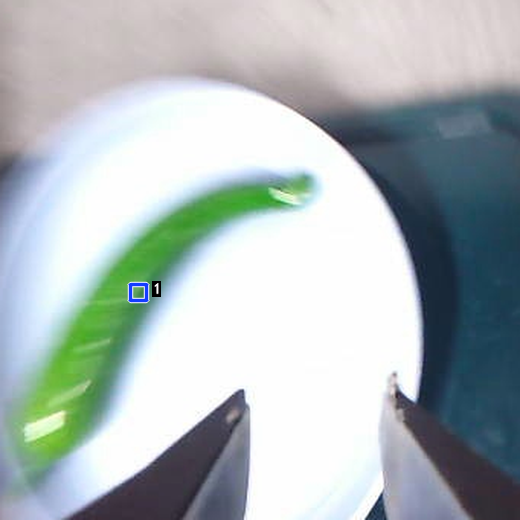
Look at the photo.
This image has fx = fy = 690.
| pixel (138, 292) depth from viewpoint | 0.276 meters |
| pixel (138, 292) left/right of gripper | Left |
